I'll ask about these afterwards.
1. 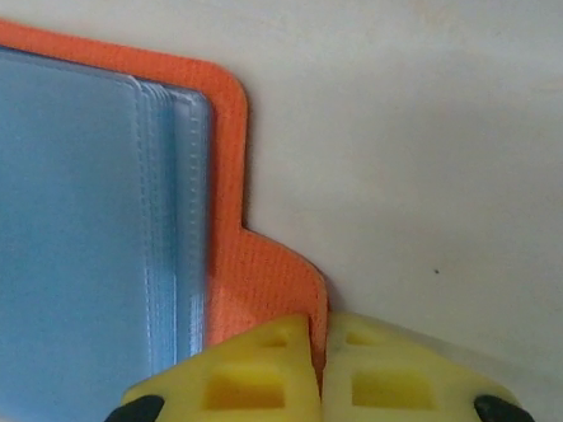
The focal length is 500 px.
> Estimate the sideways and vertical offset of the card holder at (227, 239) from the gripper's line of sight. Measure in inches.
left: 0.7 inches, then up: 0.7 inches
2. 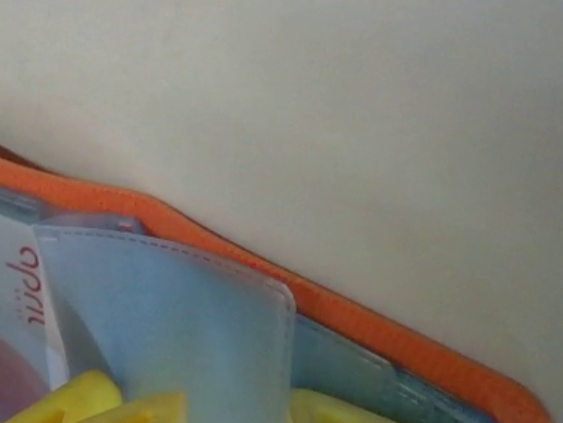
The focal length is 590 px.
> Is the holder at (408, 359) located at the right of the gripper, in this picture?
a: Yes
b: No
a
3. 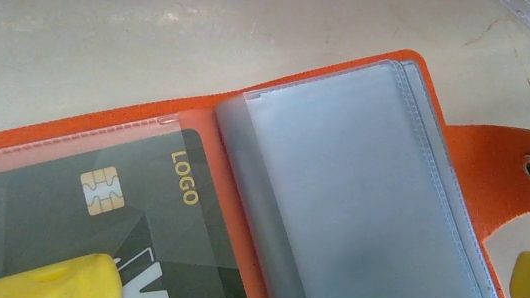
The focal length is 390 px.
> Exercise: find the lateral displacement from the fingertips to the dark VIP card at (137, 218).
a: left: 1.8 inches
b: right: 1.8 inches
a
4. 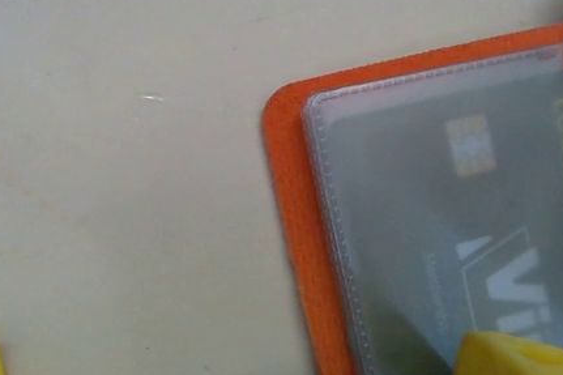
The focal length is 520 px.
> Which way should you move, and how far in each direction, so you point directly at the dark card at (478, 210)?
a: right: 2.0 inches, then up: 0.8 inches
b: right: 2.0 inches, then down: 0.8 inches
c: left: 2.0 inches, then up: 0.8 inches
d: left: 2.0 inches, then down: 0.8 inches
a
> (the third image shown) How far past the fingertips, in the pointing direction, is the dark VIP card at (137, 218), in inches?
0.5 inches
